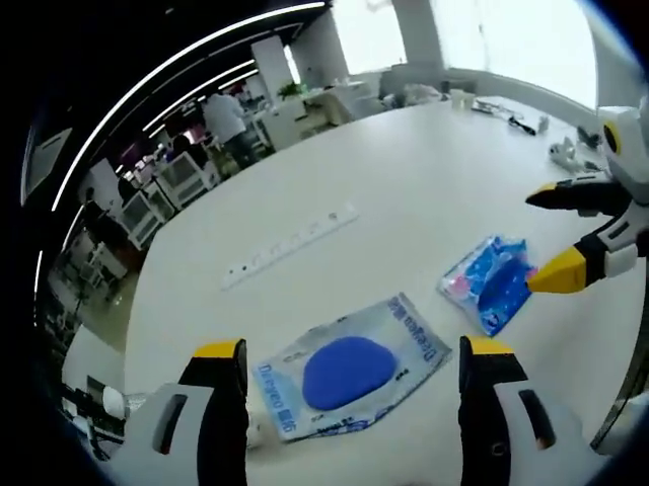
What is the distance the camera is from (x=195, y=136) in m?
2.101

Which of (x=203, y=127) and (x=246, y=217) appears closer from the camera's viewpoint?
(x=246, y=217)

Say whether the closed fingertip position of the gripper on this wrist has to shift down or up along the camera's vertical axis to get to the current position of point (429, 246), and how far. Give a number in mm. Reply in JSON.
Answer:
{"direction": "up", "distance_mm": 56}

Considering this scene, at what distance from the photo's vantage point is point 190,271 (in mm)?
426

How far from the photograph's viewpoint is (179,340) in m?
0.298

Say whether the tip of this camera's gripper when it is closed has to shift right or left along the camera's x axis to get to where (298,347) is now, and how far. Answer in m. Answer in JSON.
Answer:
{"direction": "left", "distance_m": 0.055}

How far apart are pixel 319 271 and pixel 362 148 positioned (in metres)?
0.448

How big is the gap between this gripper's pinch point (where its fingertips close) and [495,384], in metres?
0.091

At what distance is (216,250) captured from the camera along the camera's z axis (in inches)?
17.65

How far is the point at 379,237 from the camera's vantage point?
0.349m

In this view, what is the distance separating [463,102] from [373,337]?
45.18 inches

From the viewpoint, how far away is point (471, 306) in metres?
0.210

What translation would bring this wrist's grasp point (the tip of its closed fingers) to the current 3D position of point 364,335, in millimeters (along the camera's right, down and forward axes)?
(25, 50, 115)

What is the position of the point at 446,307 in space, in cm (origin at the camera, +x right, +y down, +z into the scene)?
(12.7, 7.1, 24.3)

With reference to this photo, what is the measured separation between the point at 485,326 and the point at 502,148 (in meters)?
0.559

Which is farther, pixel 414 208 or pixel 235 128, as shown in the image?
pixel 235 128

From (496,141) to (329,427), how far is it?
31.45 inches

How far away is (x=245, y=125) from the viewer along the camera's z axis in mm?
2028

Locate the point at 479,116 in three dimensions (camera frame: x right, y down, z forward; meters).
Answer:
(0.578, -0.578, 0.666)

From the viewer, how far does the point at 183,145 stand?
5.563ft

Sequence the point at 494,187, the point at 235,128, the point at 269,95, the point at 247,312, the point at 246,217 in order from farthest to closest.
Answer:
the point at 269,95, the point at 235,128, the point at 246,217, the point at 494,187, the point at 247,312

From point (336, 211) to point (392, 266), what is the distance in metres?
0.179

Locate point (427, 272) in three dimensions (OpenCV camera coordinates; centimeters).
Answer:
(11.3, 3.1, 28.2)

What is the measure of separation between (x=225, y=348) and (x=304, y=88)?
3.425 meters

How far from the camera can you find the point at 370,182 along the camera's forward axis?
1.517ft

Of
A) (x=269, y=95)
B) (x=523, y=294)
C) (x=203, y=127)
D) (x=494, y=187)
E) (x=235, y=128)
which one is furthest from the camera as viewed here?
(x=269, y=95)

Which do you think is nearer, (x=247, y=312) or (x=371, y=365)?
(x=371, y=365)
